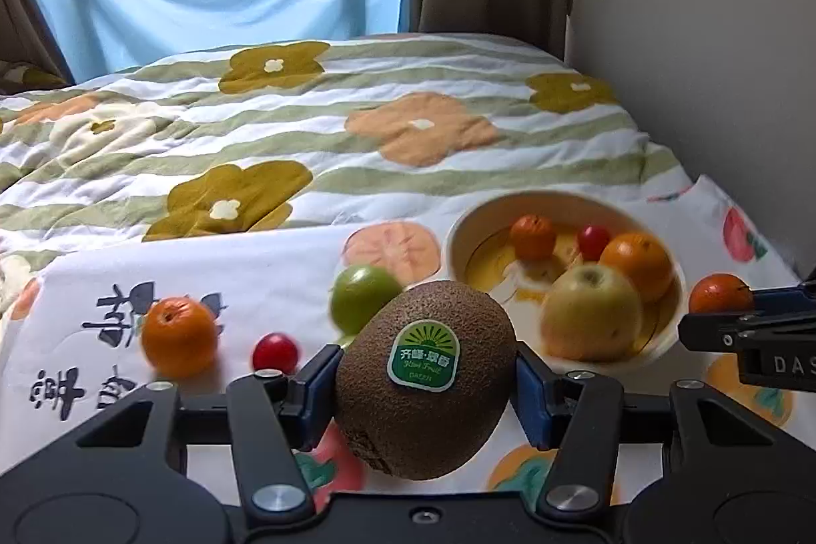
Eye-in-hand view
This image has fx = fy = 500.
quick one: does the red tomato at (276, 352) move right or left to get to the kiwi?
right
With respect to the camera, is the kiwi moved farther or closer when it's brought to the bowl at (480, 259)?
farther
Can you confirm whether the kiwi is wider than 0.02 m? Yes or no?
Yes.
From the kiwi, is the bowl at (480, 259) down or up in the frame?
up
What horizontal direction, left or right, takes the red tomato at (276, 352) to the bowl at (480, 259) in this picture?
right
